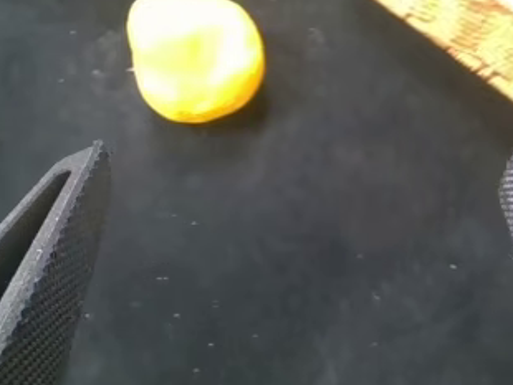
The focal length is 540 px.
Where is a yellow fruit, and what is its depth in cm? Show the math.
Pixel: (191, 32)
Endpoints: (133, 57), (263, 57)
Apparent size = 263 - 133 = 130 px
Real size: about 7.1 cm
Depth = focal length * real size / apparent size = 540 * 7.1 / 130 = 29.5 cm
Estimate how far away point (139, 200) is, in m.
0.314
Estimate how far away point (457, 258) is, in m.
0.288
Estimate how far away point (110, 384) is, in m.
0.280
